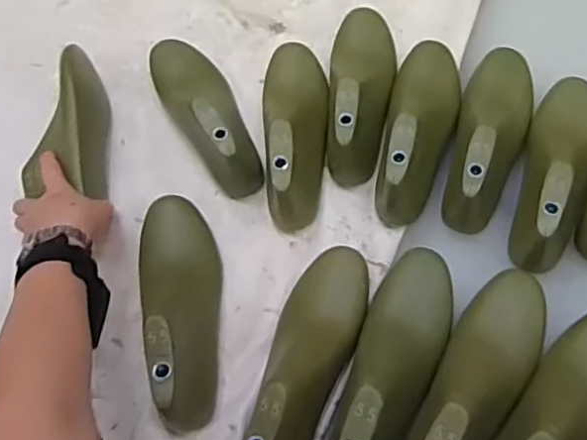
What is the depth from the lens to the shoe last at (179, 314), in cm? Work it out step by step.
Edges: (179, 195), (179, 433)
Real size parallel to the image plane ≈ 22.3 cm
Apparent size = 433 − 195 = 238 px
Focal length ≈ 610 px
Depth = focal length × real size ÷ apparent size = 610 × 22.3 ÷ 238 = 57.2 cm
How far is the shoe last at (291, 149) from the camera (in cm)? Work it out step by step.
Edges: (294, 41), (294, 232)
Real size parallel to the image plane ≈ 20.7 cm
Apparent size = 232 − 41 = 191 px
Depth = focal length × real size ÷ apparent size = 610 × 20.7 ÷ 191 = 66.1 cm
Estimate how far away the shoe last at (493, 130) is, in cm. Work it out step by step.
Edges: (515, 50), (459, 231)
Real size parallel to the image plane ≈ 19.9 cm
Apparent size = √((515 − 459)² + (231 − 50)²) = 189 px
Depth = focal length × real size ÷ apparent size = 610 × 19.9 ÷ 189 = 64.2 cm
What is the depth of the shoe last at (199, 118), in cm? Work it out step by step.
Edges: (158, 42), (257, 191)
Real size parallel to the image plane ≈ 20.2 cm
Apparent size = √((257 − 158)² + (191 − 42)²) = 179 px
Depth = focal length × real size ÷ apparent size = 610 × 20.2 ÷ 179 = 68.8 cm
